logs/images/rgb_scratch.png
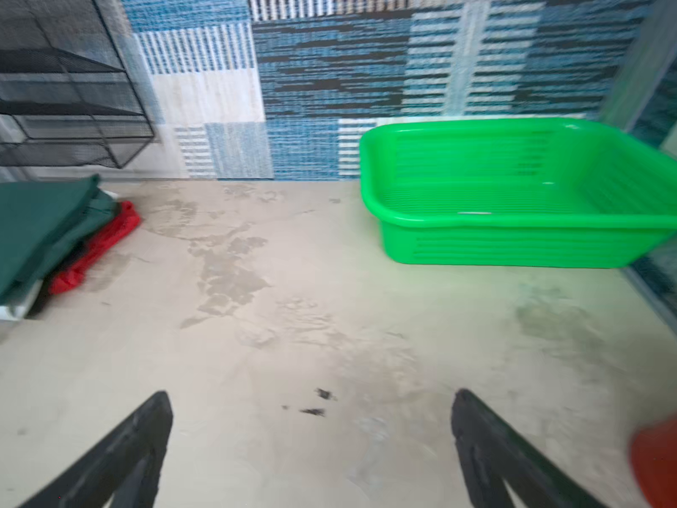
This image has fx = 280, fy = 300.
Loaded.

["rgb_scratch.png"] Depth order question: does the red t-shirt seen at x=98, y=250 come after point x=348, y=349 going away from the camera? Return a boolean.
true

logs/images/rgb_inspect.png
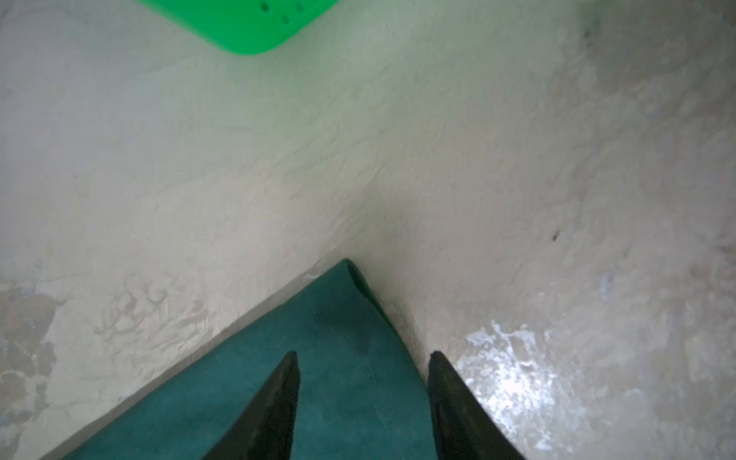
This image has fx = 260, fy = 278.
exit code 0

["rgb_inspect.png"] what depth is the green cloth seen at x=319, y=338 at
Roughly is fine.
125 mm

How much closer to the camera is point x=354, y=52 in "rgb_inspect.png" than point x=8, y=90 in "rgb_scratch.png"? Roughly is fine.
376 mm

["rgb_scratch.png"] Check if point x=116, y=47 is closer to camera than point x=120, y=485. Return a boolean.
false

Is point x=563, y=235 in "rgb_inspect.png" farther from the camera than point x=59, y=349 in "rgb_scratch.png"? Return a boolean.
false

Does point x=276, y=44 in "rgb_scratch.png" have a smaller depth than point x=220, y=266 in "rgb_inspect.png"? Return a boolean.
false

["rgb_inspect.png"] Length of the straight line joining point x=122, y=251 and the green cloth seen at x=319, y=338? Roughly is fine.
122 mm

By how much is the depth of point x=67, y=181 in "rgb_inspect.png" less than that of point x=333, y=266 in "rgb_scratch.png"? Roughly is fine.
251 mm

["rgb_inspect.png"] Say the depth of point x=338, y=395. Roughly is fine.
124 mm

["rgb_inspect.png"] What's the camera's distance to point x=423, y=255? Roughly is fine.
118 mm

